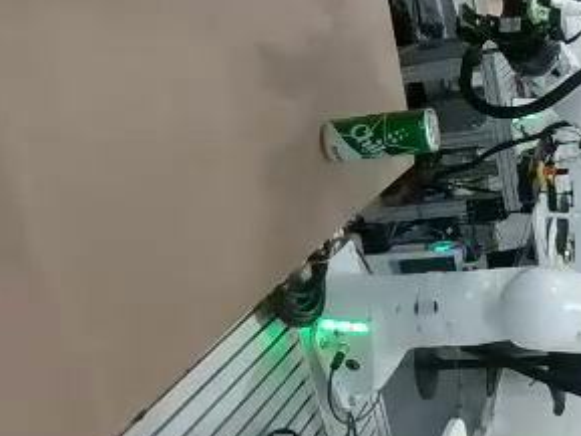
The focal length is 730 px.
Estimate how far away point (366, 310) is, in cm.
105.3
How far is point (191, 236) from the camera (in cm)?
61.3
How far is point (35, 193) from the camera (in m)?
0.45
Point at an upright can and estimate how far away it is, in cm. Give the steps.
Location: (382, 131)
Edges: (320, 142), (438, 130)
Apparent size = √((438 − 320)² + (142 − 130)²) = 119 px
True size ≈ 14.4 cm
Distance = focal length × true size ÷ apparent size = 730 × 14.4 ÷ 119 = 88.3 cm
